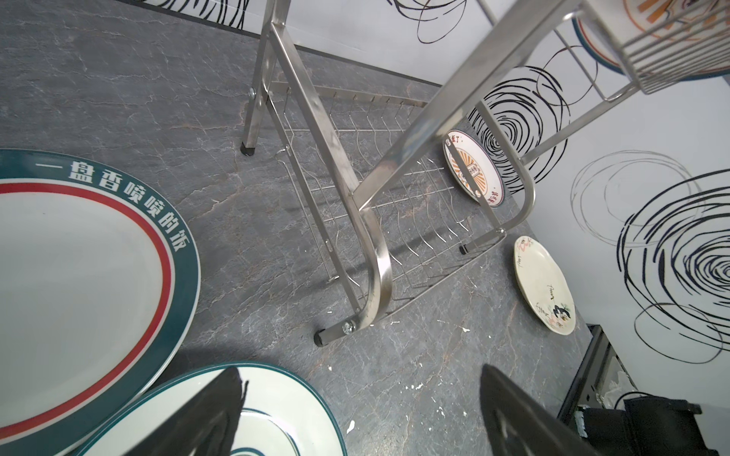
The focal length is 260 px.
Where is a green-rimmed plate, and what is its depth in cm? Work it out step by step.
Location: (100, 265)
Edges: (99, 163), (99, 425)
Apparent size = 425 − 163 = 262 px
Physical size ≈ 18.2 cm
Distance = focal length × physical size ÷ apparent size = 260 × 18.2 ÷ 262 = 18.1 cm
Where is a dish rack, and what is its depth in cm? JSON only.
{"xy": [411, 244], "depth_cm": 40.3}
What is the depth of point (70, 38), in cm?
26.1
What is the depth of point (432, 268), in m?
0.41
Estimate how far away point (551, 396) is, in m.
0.43
